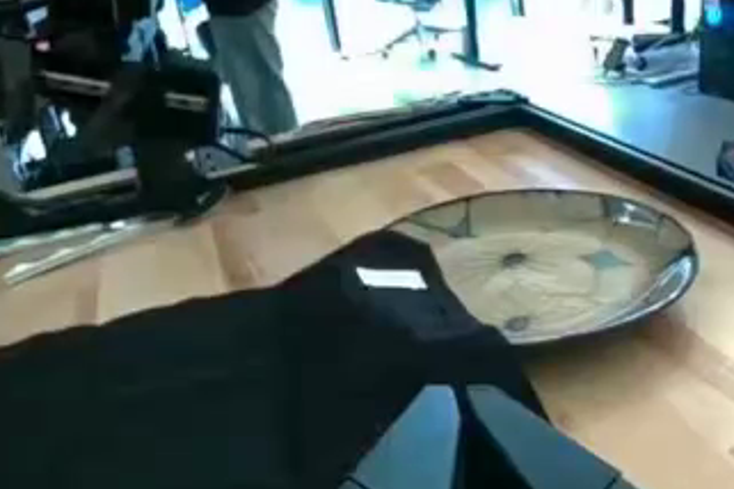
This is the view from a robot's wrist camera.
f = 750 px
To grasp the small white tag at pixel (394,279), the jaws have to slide left.
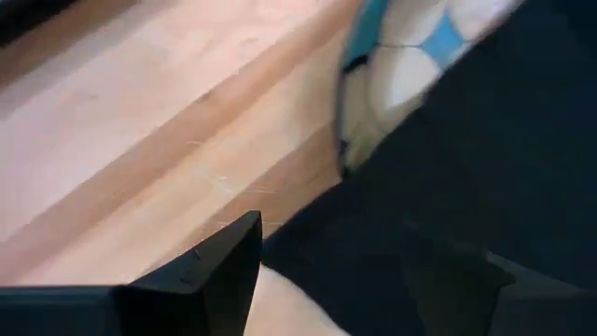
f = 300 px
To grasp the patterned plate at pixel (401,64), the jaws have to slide right.
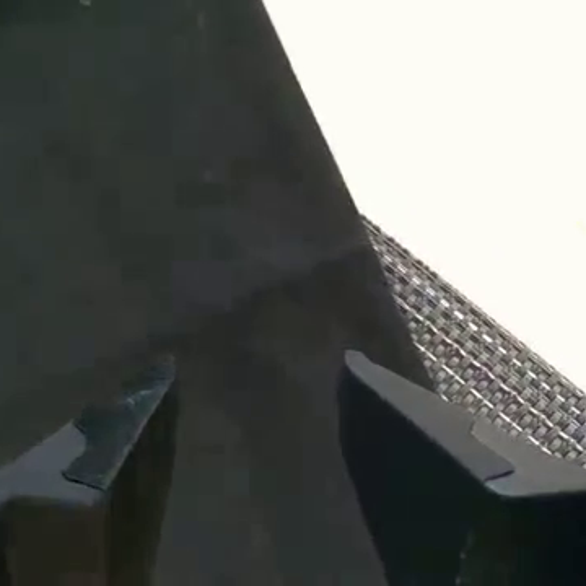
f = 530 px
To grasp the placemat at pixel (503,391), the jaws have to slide right.
